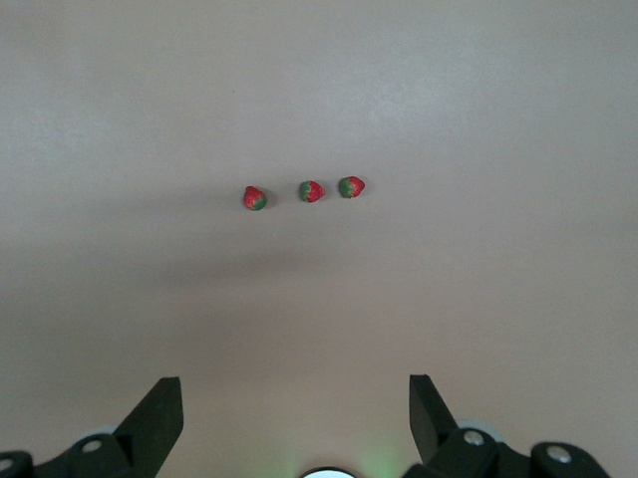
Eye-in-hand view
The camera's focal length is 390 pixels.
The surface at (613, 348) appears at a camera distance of 63.6 cm.
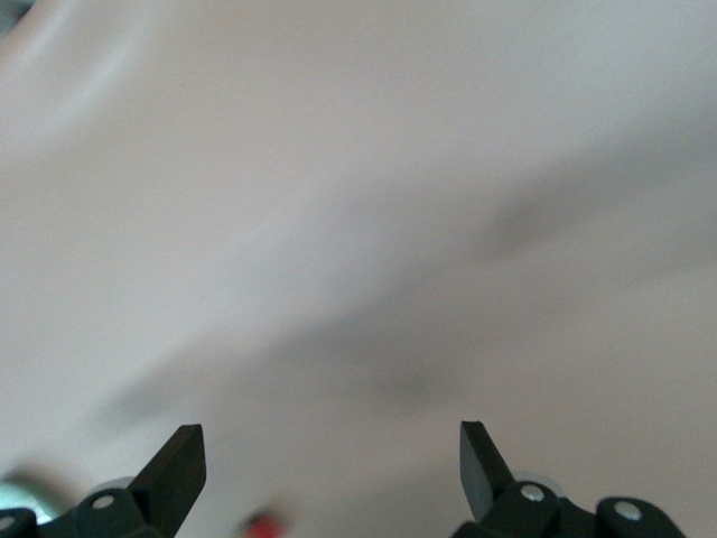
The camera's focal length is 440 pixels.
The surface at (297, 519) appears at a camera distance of 36.8 cm.
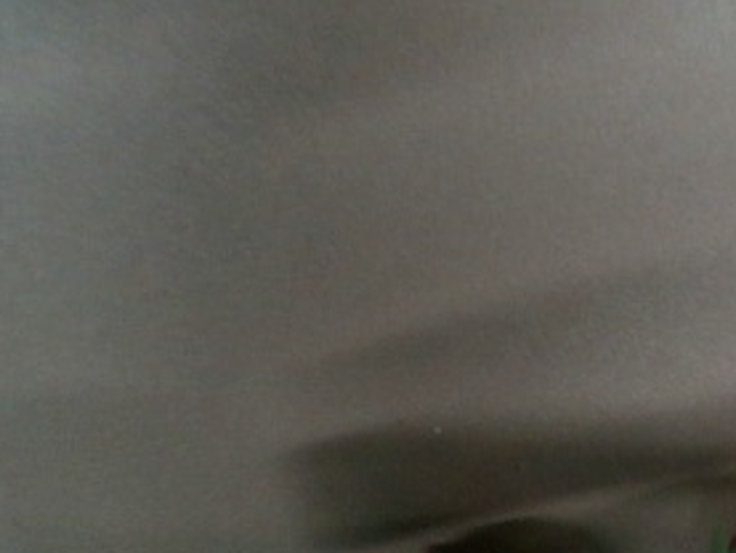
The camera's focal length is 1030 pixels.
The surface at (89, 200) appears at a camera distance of 15.7 cm.
